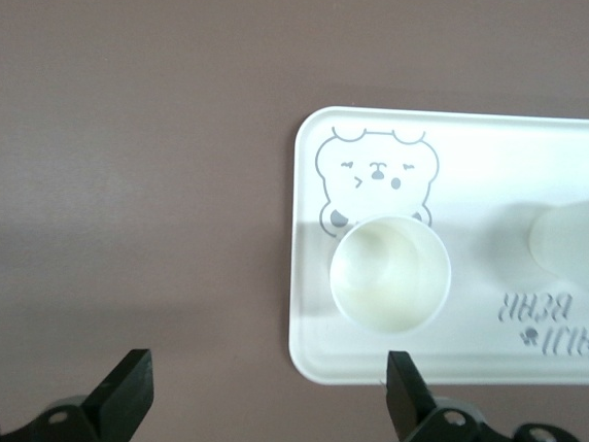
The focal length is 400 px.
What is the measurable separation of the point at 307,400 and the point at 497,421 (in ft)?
0.547

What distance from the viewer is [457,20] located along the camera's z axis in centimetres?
33.3

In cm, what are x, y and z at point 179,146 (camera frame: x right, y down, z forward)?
(-9.2, -6.0, 32.0)

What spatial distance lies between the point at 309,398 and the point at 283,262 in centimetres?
11.5

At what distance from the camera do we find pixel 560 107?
1.118 ft

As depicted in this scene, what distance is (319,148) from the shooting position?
12.76 inches

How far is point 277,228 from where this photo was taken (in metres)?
0.326

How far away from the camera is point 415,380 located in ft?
0.414

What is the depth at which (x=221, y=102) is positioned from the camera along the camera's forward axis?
0.322m

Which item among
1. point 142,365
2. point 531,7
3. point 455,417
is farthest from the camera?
point 531,7

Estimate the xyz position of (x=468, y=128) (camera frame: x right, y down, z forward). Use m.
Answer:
(0.145, -0.078, 0.332)

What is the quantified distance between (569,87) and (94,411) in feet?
1.343

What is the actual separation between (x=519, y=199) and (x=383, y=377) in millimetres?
189

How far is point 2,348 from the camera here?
313 millimetres

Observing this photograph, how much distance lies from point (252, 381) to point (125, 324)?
4.46 inches

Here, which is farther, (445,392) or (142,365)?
(445,392)

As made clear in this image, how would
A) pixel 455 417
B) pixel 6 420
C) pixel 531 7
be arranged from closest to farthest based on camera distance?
pixel 455 417
pixel 6 420
pixel 531 7

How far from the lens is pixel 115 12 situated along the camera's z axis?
315mm

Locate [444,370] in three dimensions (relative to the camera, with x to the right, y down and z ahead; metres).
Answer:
(0.126, 0.126, 0.335)

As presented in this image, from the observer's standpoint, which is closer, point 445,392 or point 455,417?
point 455,417

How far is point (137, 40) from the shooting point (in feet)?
1.039

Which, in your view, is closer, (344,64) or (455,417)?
(455,417)

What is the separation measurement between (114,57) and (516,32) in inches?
13.15
